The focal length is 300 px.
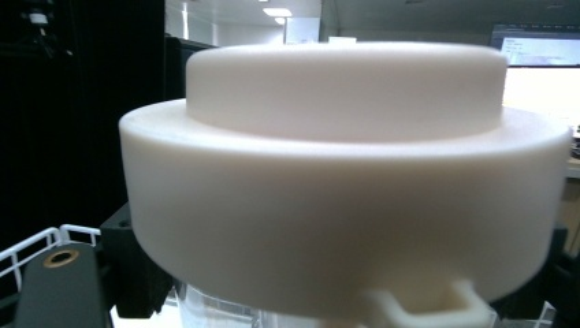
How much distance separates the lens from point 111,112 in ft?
3.797

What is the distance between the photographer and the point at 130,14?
1072 mm

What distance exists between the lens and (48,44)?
1.018 metres

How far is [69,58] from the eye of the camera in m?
1.049
